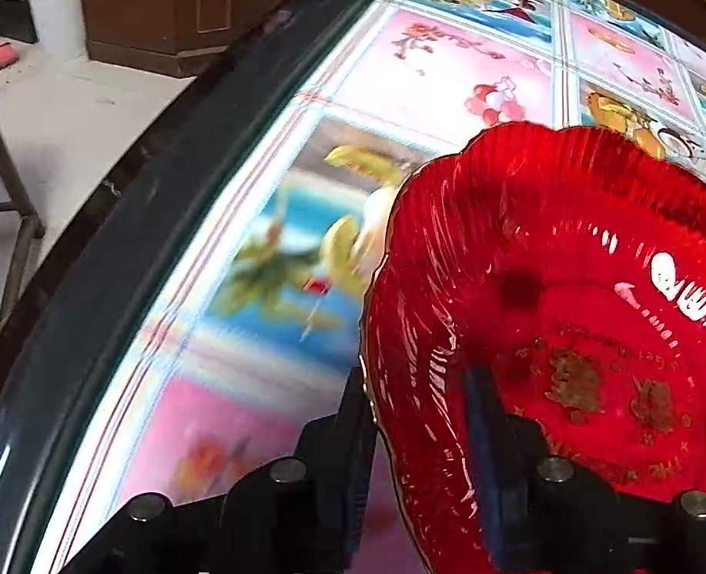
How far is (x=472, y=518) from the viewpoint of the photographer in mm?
113

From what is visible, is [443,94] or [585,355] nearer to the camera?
[585,355]

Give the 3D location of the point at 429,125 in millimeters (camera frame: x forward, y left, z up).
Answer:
(240, -39, 86)

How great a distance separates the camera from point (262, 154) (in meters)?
0.213

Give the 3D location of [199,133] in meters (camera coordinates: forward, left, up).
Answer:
(0.213, 0.076, 0.072)

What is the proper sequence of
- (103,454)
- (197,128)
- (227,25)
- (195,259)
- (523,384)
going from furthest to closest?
(227,25)
(197,128)
(195,259)
(523,384)
(103,454)

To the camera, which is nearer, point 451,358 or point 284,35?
point 451,358

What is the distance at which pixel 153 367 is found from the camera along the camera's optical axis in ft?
0.506

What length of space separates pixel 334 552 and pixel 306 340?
3.98 inches

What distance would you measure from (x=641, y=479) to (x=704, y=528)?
0.103 meters

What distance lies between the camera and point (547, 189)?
178 mm

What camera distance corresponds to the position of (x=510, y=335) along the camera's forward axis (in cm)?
16.6

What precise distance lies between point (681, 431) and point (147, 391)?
0.675ft

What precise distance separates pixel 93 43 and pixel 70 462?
5.541 ft

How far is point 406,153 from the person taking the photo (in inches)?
8.92

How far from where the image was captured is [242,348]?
0.537 feet

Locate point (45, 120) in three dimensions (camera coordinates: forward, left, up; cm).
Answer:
(120.3, 99.1, 49.1)

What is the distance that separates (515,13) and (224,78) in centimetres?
27.0

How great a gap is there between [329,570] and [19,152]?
4.996ft

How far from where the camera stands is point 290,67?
0.251 metres

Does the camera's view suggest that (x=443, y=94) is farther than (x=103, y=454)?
Yes

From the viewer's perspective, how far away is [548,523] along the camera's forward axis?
70 mm

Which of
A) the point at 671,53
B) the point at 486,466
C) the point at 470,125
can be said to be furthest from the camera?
the point at 671,53
